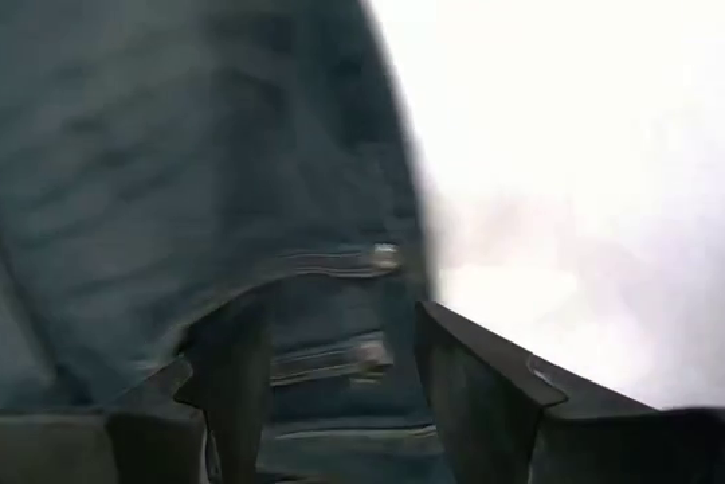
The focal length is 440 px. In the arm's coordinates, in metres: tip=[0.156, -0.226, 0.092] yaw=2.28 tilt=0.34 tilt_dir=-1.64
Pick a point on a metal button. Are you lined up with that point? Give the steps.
Metal button: at (384, 256)
Going straight down, the gripper lands at: (372, 266)
Offset right in the picture: about 0.005 m
Offset up in the picture: about 0.005 m
Picture right, in the arm's axes = (cos(yaw), sin(yaw)) = (cos(2.28), sin(2.28)) = (-0.651, 0.759)
Picture up, in the arm's axes = (-sin(yaw), cos(yaw)) = (-0.759, -0.651)
Move = offset right * picture right + offset up * picture up = 0.005 * (-0.651, 0.759) + 0.005 * (-0.759, -0.651) = (-0.007, 0.001) m
New position = tip + move = (0.156, -0.226) + (-0.007, 0.001) = (0.149, -0.225) m
Distance to move = sqrt((-0.007)^2 + 0.001^2) = 0.007 m
Lined up (within 0.02 m)? 0.007 < 0.02, so yes
